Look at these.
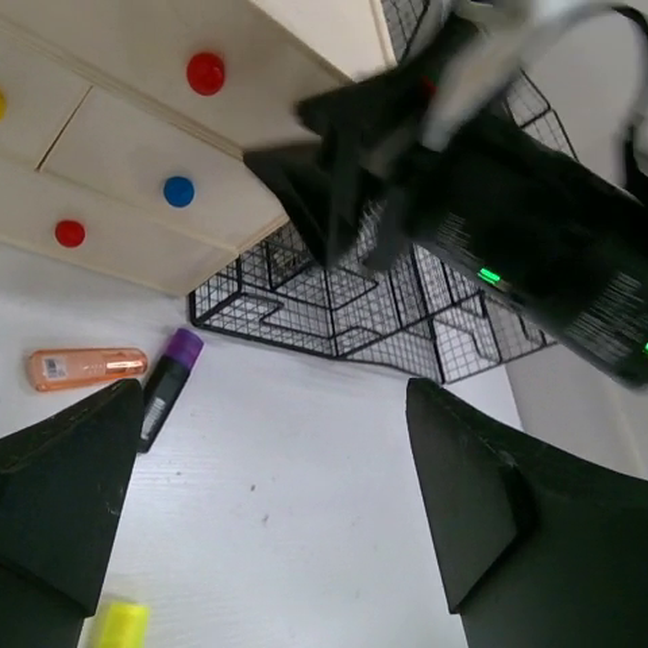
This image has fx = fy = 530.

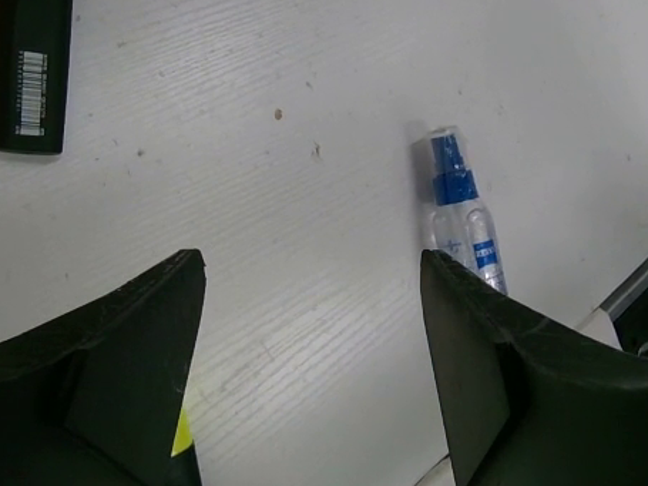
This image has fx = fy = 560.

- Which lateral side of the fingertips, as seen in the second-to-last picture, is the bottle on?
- Left.
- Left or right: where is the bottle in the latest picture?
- Right.
